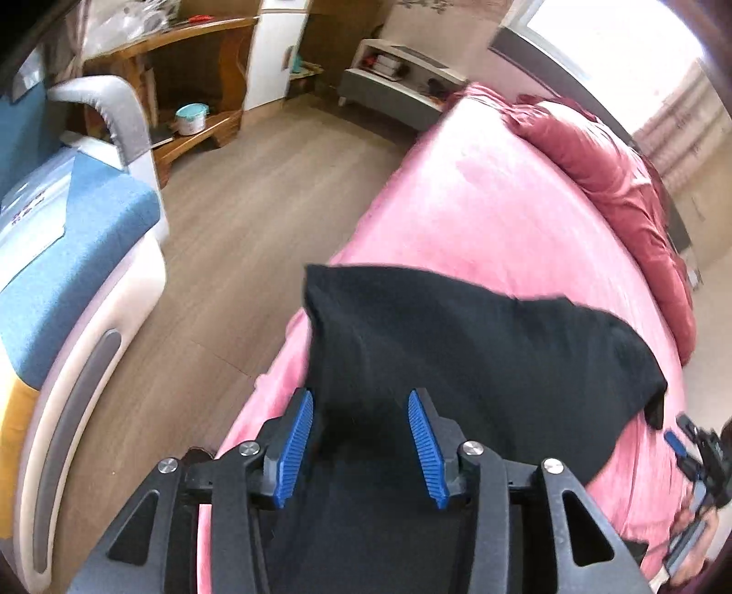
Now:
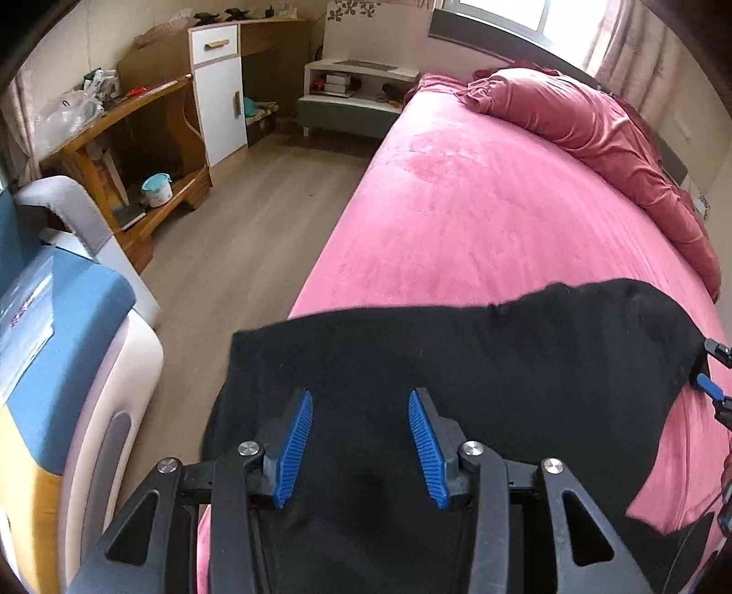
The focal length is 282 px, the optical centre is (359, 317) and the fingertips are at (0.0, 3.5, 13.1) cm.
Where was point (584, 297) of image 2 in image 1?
[580, 315]
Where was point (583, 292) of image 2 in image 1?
[580, 311]
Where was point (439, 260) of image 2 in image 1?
[477, 254]
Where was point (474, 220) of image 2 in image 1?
[504, 229]
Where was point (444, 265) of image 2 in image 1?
[480, 259]
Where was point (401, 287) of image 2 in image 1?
[451, 265]
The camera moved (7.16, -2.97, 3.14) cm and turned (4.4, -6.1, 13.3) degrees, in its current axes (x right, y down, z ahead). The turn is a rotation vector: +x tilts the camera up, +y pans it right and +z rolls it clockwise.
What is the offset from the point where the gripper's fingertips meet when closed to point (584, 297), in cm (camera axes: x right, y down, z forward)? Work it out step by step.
Same point in image 1: (580, 315)
Lens distortion: too large to triangulate
Estimated depth ≈ 18.9 cm
Right of the camera ≈ 19.7 cm
Down from the camera ≈ -1.8 cm
From the fingertips = (right, down, depth) − fingertips = (19.7, -1.8, 18.9) − (0.0, 3.5, 13.1) = (19.7, -5.3, 5.8) cm
Is that point where the fingertips would close? no
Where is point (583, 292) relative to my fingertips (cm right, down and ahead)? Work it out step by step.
Same point in image 1: (580, 311)
Lens distortion: too large to triangulate
Estimated depth ≈ 19.2 cm
Right of the camera ≈ 19.9 cm
Down from the camera ≈ -2.2 cm
From the fingertips = (right, down, depth) − fingertips = (19.9, -2.2, 19.2) − (0.0, 3.5, 13.1) = (19.9, -5.7, 6.1) cm
Is that point where the fingertips would close? no
